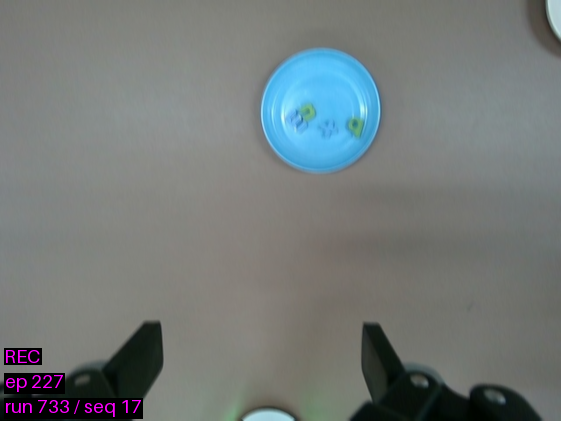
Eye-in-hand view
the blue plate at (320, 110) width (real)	0.203 m
